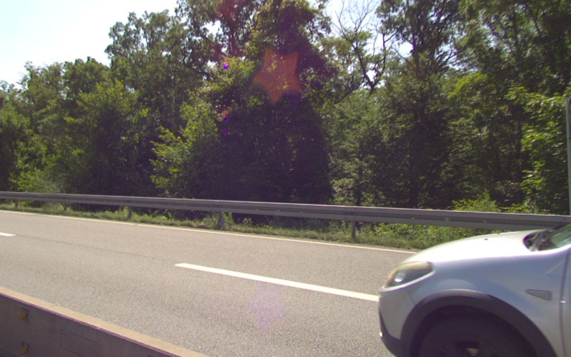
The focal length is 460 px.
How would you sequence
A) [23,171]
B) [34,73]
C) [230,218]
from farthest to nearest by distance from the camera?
1. [34,73]
2. [23,171]
3. [230,218]

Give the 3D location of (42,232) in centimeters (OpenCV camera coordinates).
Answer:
(-656, 143, 1182)

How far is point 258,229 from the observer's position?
14.4m

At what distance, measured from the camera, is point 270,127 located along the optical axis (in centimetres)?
1922

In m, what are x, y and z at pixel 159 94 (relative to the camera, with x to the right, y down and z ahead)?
(-7.58, -4.92, 27.32)

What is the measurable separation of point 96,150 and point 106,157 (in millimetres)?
2006

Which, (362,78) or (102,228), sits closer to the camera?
(102,228)

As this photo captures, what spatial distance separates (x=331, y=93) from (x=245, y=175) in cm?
549

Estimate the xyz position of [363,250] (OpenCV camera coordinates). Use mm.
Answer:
(1517, 1390, 9517)

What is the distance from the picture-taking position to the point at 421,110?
943 inches

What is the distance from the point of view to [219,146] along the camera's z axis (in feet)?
59.5

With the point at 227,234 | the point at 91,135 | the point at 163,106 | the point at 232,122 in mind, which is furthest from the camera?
the point at 163,106

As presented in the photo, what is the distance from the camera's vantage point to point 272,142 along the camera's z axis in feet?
62.0

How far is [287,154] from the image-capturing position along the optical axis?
2086 cm

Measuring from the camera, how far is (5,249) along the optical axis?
9.10m

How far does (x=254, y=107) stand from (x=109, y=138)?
9.38 metres

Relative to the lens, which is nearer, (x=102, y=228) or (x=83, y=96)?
(x=102, y=228)

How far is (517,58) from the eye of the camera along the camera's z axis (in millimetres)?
20046

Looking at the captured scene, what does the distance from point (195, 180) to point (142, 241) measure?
8.33 meters

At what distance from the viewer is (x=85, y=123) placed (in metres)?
22.7

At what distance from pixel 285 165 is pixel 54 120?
14997 mm

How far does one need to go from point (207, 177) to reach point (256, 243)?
7869mm
